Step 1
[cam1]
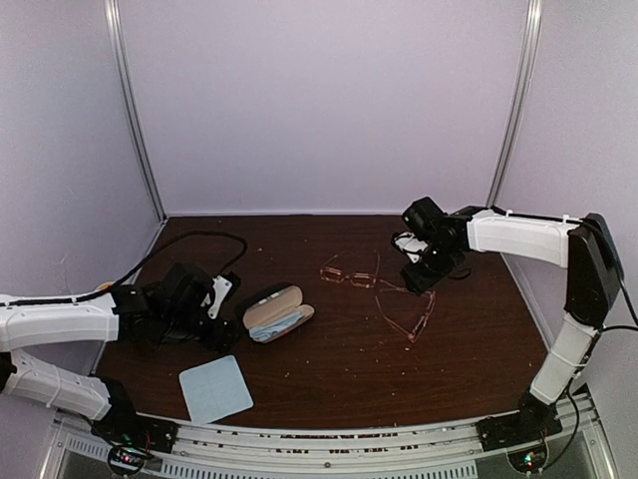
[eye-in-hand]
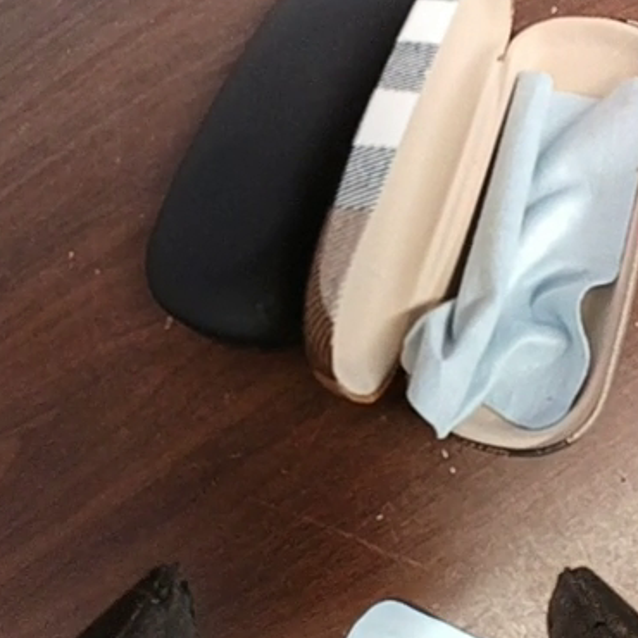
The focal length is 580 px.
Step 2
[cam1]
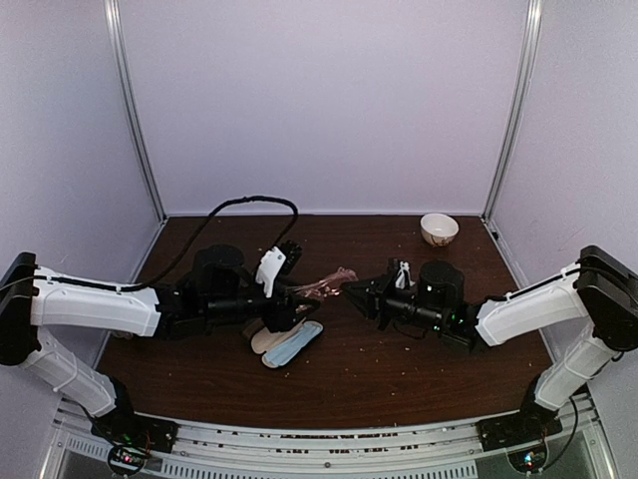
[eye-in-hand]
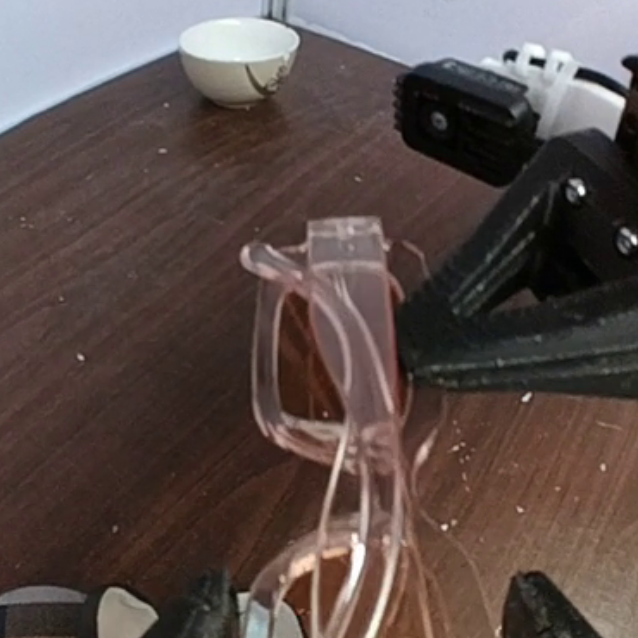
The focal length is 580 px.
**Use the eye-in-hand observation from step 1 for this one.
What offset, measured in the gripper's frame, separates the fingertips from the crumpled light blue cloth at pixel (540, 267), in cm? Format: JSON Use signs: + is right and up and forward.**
{"right_cm": 5.2, "up_cm": 2.5, "forward_cm": 9.9}

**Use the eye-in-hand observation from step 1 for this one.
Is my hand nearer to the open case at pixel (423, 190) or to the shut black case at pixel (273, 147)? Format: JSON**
{"answer": "open case"}

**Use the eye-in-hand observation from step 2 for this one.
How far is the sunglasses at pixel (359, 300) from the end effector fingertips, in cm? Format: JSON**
{"answer_cm": 6.7}

